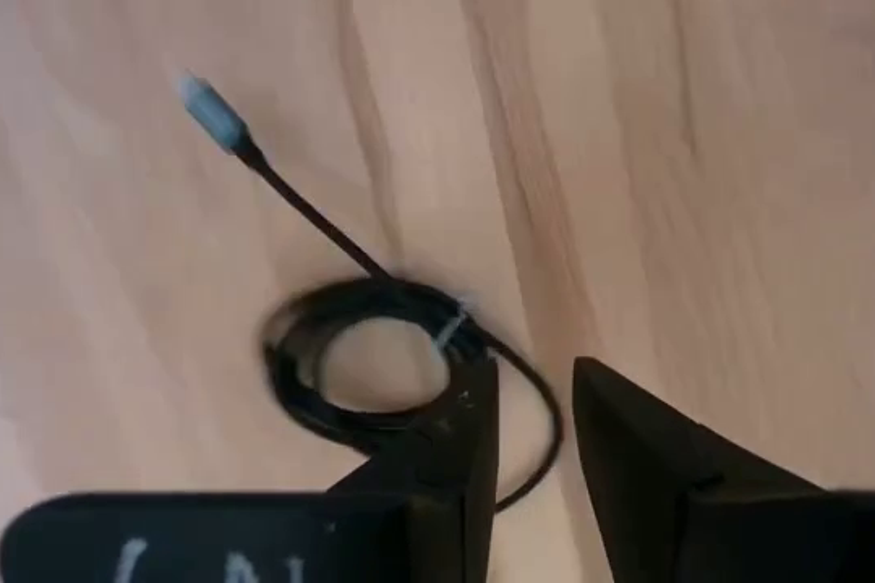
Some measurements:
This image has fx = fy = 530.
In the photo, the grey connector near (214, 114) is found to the left of the gripper.
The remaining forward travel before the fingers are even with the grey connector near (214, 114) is 94 millimetres.
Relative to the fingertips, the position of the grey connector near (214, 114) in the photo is higher.
